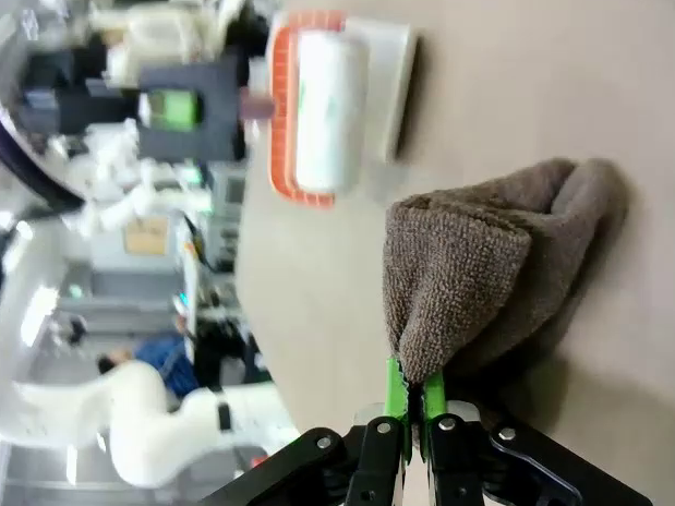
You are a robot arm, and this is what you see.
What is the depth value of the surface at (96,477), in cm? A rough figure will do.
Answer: about 244 centimetres
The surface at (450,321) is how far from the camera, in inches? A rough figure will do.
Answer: about 4 inches
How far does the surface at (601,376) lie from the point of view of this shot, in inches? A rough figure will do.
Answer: about 6 inches
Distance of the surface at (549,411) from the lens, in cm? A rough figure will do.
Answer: about 16 centimetres
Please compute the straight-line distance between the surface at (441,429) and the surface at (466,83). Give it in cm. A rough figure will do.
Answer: about 21 centimetres
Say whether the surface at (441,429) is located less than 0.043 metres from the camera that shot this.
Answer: no
